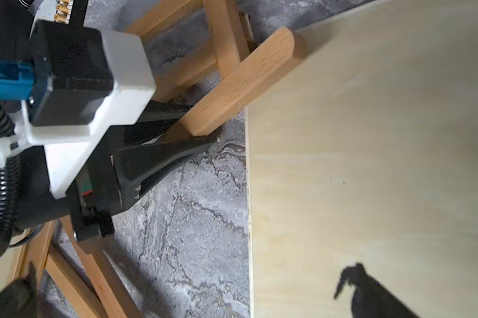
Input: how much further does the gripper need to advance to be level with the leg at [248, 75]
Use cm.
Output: 13.1
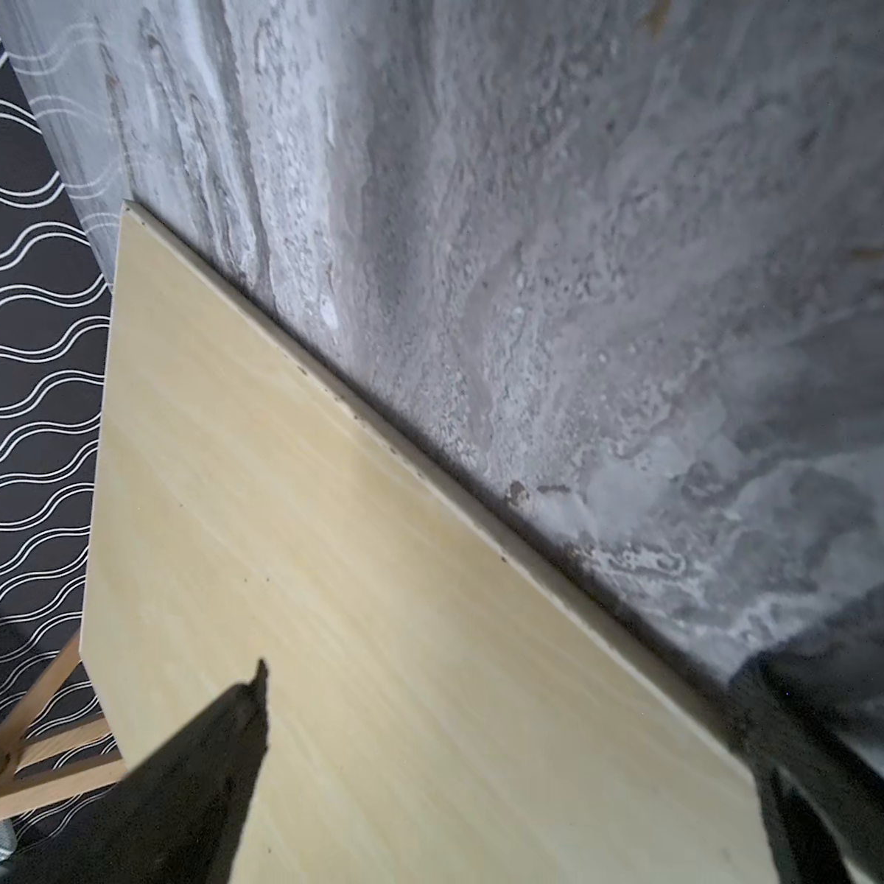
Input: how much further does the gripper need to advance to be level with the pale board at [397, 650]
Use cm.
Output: 4.7
